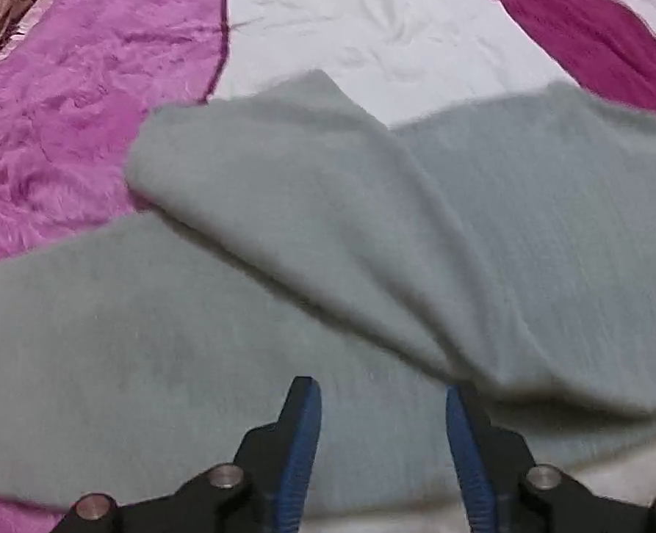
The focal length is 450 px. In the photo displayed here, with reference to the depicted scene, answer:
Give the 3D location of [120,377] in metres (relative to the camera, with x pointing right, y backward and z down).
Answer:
(-0.091, -0.176, 0.047)

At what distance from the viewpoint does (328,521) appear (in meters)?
0.14

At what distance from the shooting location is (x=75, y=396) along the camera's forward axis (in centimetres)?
17.1

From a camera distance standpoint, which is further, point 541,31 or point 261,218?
point 541,31

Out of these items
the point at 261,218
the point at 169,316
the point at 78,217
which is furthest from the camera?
the point at 78,217

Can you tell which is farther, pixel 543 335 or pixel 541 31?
pixel 541 31

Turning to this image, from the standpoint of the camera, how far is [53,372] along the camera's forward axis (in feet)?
0.58

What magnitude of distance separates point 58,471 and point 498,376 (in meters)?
0.19

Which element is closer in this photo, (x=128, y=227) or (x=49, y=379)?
(x=49, y=379)

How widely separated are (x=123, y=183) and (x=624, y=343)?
28.8 centimetres

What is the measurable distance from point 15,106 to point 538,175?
49.5cm

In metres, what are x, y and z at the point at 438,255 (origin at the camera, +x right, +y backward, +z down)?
(0.050, -0.198, -0.005)

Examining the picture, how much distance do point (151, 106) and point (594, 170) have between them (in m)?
0.33

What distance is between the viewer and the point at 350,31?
0.37 m

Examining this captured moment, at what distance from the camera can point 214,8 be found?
17.79 inches

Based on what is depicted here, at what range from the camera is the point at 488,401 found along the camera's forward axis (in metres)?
0.16

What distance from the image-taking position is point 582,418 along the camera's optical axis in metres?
0.15

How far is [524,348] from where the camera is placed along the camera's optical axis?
6.44 inches

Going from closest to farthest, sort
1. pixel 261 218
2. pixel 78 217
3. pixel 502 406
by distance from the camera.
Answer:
pixel 502 406 → pixel 261 218 → pixel 78 217

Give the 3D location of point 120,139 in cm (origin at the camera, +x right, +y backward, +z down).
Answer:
(-15.7, -30.4, -9.4)

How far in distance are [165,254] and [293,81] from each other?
171 mm

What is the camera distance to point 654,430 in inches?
5.55

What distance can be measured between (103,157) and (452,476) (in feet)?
0.98
